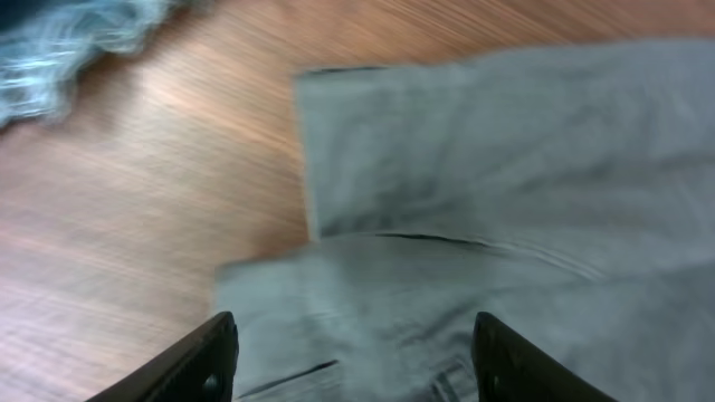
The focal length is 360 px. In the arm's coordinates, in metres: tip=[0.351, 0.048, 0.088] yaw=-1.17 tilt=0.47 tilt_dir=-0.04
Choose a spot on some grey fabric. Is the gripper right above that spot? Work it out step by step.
Grey fabric: at (525, 156)
Spot straight below the gripper: (317, 257)
Offset right in the image ≈ 0.127 m
Offset up in the image ≈ 0.057 m
Image right, in the arm's axes = (cos(yaw), sin(yaw)) = (cos(-1.17), sin(-1.17)) = (0.390, -0.921)
Image up, in the arm's axes = (-sin(yaw), cos(yaw)) = (0.921, 0.390)
Move = offset right · image right + offset up · image up = 0.127 · (0.390, -0.921) + 0.057 · (0.921, 0.390) = (0.102, -0.095) m
Goal = tip + move = (0.351, 0.048) + (0.102, -0.095) = (0.453, -0.047) m
Distance to move = √(0.102² + (-0.095)²) = 0.139 m
Lined up (within 0.02 m)? 0.139 ≥ 0.02, so no
